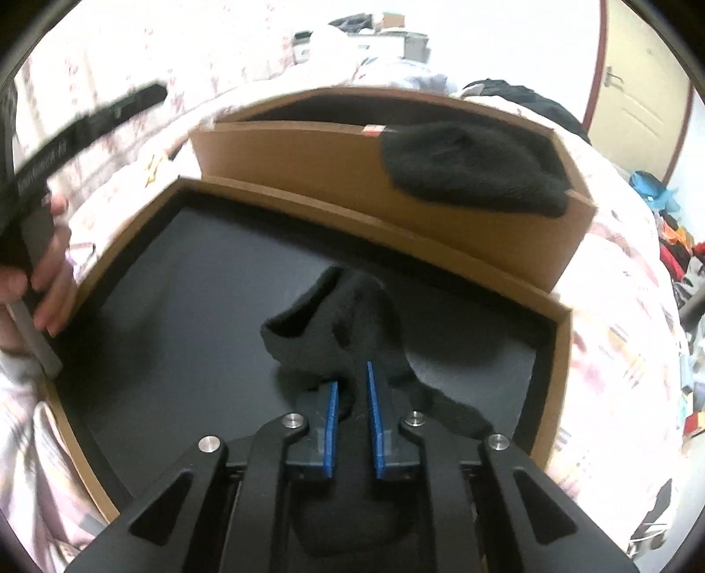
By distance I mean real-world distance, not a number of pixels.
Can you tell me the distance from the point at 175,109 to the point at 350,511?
1.71 m

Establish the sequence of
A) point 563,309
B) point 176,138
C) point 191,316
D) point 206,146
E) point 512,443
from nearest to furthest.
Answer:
point 512,443
point 563,309
point 191,316
point 206,146
point 176,138

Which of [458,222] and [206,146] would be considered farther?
[206,146]

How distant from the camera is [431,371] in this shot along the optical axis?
0.13 meters

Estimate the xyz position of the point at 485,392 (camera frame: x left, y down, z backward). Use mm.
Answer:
(-67, 45, -118)

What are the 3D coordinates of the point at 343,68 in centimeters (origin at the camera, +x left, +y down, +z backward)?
(1.5, -51.5, -43.7)

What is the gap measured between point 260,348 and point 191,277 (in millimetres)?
85

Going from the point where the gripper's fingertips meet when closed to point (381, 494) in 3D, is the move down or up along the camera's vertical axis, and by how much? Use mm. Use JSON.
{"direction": "down", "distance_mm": 40}

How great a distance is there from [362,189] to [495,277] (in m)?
0.09

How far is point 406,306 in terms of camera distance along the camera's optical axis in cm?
15.0

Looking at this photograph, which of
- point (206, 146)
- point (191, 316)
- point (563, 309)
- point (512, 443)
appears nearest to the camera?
point (512, 443)

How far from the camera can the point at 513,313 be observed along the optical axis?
0.14m

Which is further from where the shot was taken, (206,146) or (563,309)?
(206,146)

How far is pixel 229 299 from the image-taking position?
16.2 cm

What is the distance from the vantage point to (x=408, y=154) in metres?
0.10

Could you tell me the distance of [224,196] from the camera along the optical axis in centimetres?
21.3

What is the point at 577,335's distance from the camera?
0.356ft

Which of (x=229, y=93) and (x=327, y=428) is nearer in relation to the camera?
(x=327, y=428)

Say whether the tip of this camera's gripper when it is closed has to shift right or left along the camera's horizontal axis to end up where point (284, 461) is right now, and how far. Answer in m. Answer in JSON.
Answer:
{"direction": "left", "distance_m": 0.019}

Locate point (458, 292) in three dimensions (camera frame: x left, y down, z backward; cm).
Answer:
(-6.3, -0.5, -15.1)

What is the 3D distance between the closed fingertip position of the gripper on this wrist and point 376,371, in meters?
0.03

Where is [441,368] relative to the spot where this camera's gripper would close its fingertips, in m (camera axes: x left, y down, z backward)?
(-0.045, -0.003, 0.001)

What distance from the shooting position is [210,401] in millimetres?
126

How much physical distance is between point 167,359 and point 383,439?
0.14 metres

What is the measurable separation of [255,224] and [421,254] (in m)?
0.13

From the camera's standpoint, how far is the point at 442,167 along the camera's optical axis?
0.10m

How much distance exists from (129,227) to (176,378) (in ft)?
0.53
